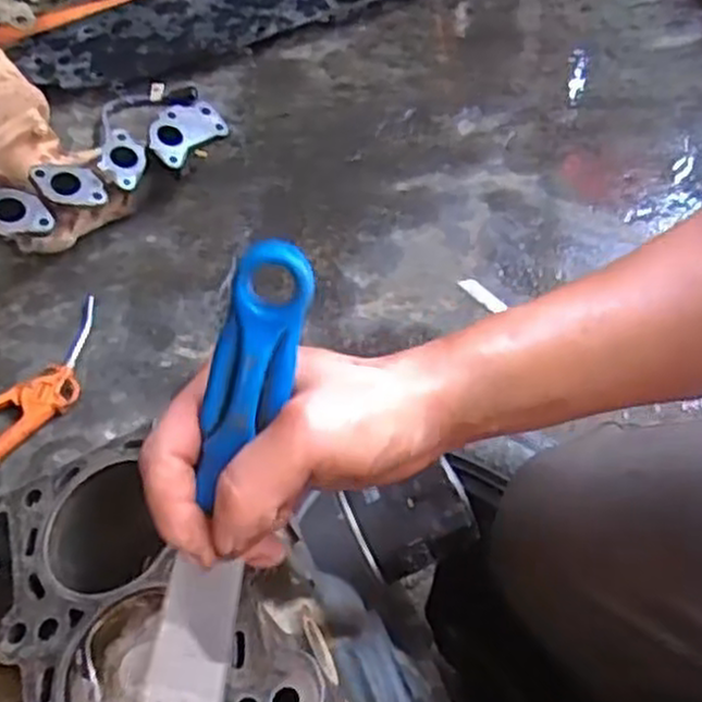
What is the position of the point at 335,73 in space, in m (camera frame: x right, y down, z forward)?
(-0.021, -0.400, 1.197)

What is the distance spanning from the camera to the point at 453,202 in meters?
1.019

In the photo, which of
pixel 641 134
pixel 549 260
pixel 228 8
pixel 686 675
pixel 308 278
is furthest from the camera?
pixel 228 8

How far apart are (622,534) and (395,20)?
0.983 m

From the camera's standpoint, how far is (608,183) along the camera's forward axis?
102.6 cm

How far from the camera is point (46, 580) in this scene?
0.413 m

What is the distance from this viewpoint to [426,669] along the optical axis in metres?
0.531

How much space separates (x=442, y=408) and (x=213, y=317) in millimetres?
640

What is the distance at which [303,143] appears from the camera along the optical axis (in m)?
1.107

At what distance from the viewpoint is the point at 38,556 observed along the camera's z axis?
0.423 meters

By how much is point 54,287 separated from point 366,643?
2.213ft

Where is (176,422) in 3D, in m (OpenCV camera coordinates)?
(-0.064, 0.027, 0.303)

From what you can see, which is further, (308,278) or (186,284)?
(186,284)

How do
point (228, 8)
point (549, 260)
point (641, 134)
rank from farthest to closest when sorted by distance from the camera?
1. point (228, 8)
2. point (641, 134)
3. point (549, 260)

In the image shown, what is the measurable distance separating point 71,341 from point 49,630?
1.912 feet

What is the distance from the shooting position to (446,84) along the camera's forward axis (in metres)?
1.153

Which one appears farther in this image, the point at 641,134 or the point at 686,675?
the point at 641,134

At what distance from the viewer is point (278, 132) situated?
1.124 m

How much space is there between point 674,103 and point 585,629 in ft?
2.767

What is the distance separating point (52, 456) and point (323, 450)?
24.98 inches

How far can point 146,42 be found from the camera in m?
1.191

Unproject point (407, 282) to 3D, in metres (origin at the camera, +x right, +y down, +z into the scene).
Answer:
(0.065, -0.078, 0.945)
